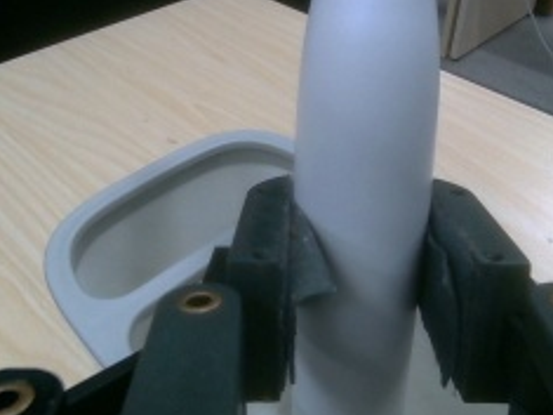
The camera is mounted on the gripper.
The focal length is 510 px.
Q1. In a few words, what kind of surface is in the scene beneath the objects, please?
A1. A light wood-grain tabletop

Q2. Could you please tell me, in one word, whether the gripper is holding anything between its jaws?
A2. Yes

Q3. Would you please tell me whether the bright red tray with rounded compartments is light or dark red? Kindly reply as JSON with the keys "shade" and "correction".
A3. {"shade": null, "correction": "The tray with rounded compartments is grey, not red."}

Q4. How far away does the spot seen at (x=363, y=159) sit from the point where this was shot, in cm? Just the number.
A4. 8.3

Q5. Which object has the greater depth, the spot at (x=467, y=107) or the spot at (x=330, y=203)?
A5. spot at (x=467, y=107)

